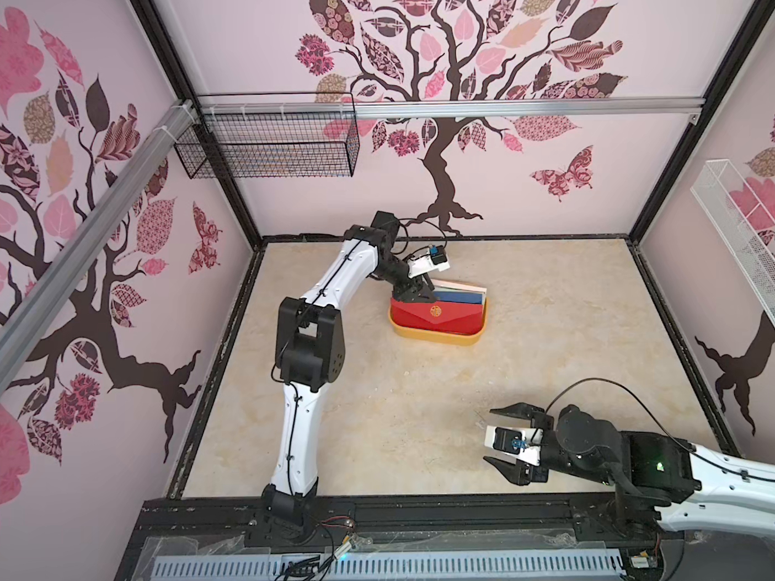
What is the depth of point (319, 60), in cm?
90.0
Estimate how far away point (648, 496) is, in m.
0.51
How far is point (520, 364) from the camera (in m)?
0.97
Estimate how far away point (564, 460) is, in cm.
58.3
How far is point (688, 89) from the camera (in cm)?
94.1
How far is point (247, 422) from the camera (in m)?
0.88
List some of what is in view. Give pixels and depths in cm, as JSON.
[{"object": "yellow plastic storage box", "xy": [410, 332], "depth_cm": 96.4}, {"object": "black wire basket", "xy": [208, 149], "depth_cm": 100.1}]
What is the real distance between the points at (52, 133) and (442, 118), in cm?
74.5
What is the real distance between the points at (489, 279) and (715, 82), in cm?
68.7
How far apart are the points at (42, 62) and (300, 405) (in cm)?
63.3
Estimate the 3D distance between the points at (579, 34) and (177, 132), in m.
0.87
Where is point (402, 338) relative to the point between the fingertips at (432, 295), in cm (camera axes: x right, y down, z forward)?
-7.4, 11.0, 4.9
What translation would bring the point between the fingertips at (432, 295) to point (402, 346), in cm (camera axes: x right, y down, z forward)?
-7.5, 13.1, 5.1
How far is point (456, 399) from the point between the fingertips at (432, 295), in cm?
24.6
